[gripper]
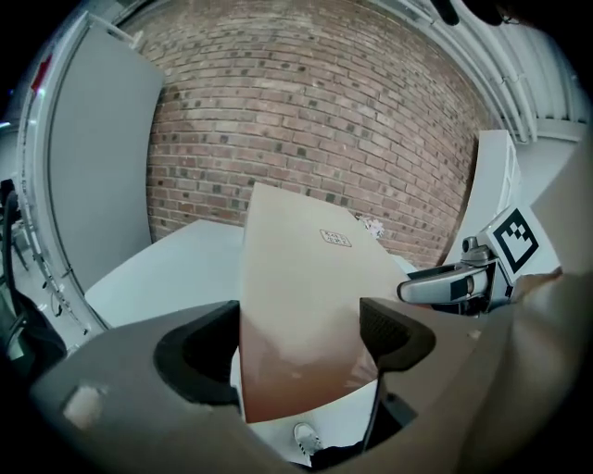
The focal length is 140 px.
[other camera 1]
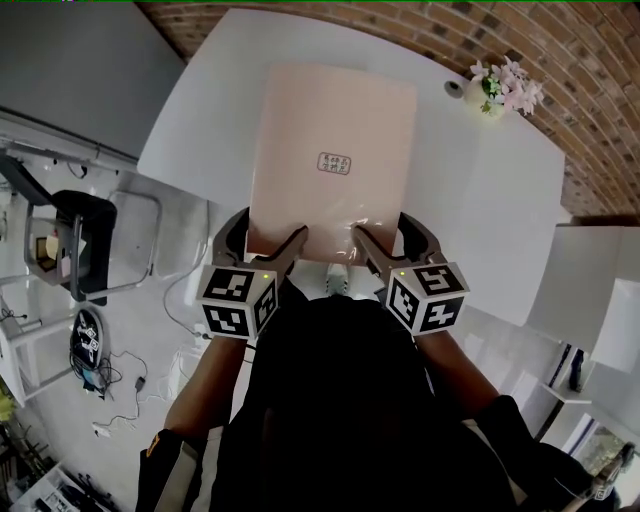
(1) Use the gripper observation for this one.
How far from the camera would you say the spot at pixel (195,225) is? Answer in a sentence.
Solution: It's 56.4 cm away.
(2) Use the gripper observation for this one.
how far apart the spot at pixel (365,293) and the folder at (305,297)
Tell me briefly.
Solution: Somewhere around 5.6 cm.
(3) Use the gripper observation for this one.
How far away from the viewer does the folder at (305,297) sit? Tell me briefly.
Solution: 9.4 cm, roughly.
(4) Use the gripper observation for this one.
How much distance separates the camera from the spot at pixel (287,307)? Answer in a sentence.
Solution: I'd say 8.3 cm.
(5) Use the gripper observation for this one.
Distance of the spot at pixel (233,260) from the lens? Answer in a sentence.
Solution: It's roughly 41.1 cm from the lens.
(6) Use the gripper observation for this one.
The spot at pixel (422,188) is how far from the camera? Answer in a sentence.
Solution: It's 65.6 cm away.
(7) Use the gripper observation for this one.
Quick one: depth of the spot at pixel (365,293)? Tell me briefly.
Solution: About 10.9 cm from the camera.
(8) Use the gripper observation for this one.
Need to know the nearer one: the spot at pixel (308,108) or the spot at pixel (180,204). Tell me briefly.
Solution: The spot at pixel (308,108).
